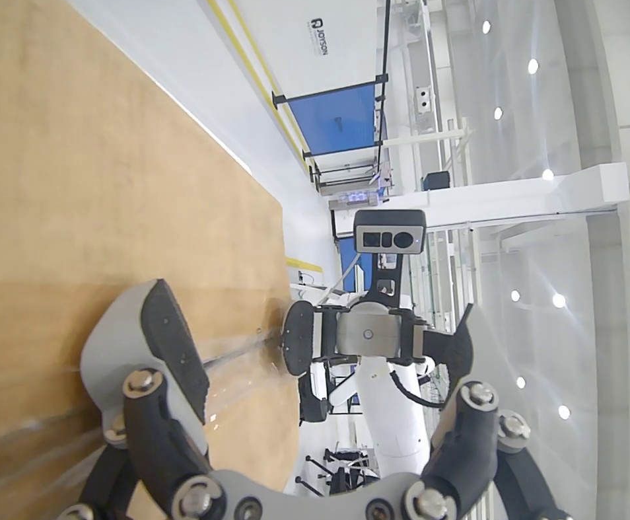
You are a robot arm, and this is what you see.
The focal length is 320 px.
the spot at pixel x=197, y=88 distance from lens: 181 cm
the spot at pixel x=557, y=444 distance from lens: 502 cm
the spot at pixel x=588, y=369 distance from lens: 476 cm
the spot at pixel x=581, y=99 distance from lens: 531 cm
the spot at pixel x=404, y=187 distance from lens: 615 cm
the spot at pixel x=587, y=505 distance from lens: 442 cm
